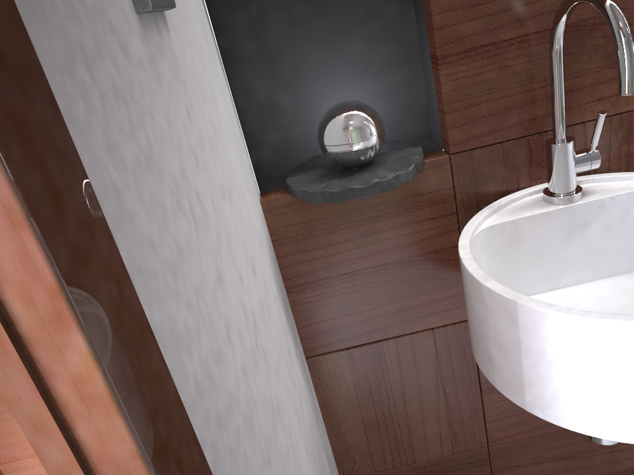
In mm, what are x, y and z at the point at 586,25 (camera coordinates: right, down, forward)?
(398, -314, 812)

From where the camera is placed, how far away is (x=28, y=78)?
201 mm

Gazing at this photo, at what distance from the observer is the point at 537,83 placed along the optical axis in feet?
2.76

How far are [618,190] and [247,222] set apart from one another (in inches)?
22.6

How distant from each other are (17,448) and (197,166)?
0.29 metres

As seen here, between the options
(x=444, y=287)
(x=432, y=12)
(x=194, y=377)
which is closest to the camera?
(x=194, y=377)

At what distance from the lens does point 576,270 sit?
0.88m

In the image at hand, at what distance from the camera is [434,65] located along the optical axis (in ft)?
2.75

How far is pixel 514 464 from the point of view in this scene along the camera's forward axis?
1.16 metres

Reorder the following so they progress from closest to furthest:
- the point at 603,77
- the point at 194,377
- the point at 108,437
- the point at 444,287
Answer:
the point at 108,437 < the point at 194,377 < the point at 603,77 < the point at 444,287

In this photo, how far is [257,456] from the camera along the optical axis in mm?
433

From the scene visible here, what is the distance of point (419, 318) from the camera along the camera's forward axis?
3.26 feet

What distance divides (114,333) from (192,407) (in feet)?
0.33

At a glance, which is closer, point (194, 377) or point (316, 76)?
point (194, 377)

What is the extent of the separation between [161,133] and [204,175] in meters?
0.12

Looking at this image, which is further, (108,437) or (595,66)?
(595,66)

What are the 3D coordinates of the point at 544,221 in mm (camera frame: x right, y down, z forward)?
(350, -25, 845)

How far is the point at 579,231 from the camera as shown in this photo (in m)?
0.86

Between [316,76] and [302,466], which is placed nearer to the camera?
[302,466]

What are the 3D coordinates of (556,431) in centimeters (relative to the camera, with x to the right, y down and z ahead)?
(49, 40, 113)

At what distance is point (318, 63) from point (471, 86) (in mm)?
254

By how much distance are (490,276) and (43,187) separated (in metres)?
0.78

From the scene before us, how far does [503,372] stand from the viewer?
71cm
